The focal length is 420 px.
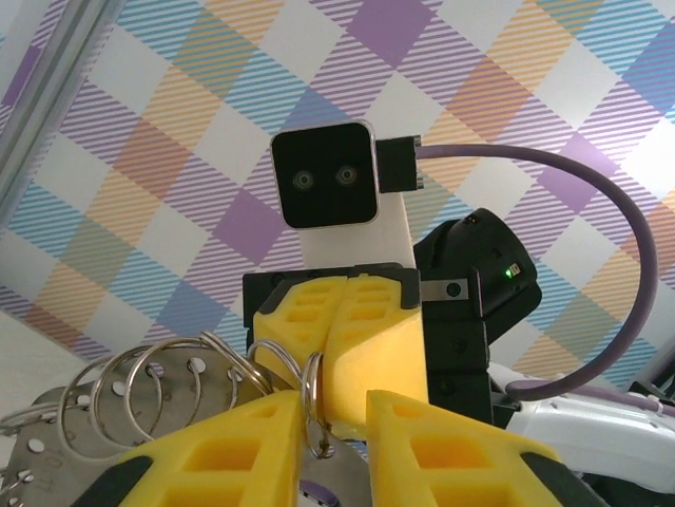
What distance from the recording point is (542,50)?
56.6cm

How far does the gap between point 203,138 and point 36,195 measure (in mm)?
273

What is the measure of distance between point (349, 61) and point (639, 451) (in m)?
0.534

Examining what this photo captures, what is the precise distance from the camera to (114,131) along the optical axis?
23.68 inches

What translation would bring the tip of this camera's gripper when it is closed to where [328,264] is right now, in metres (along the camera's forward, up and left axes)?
(0.096, 0.031, 0.002)

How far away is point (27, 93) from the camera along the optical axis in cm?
55.6

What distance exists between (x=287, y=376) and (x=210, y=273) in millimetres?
578

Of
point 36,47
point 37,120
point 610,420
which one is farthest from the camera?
point 37,120

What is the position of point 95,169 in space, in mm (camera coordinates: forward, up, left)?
(615, 128, 353)

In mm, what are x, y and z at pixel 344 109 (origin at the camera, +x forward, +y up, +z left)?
(591, 208, -18)

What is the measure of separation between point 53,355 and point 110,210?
0.223 meters

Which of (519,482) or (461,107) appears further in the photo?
(461,107)

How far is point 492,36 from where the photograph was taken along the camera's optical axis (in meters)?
0.563

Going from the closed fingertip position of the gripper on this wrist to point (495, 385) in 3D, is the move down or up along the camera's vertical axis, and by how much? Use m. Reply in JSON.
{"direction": "down", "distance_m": 0.057}

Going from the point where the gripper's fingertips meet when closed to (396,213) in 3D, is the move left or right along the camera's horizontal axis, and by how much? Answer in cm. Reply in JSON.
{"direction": "right", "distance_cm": 2.7}

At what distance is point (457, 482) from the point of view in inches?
2.31

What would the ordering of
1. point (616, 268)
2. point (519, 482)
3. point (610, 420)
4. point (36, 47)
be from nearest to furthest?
point (519, 482) → point (610, 420) → point (36, 47) → point (616, 268)

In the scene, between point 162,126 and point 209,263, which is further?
point 209,263

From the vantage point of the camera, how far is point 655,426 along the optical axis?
30.6 cm

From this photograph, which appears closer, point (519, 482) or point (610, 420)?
point (519, 482)

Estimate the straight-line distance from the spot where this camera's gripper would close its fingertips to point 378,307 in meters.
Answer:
0.037

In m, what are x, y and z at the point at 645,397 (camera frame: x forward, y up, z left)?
(0.336, -0.117, -0.258)

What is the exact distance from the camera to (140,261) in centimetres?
64.8

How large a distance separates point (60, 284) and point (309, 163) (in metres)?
0.648

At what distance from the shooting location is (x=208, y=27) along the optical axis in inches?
22.35

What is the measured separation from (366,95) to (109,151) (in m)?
0.386

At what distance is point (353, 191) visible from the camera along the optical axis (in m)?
0.175
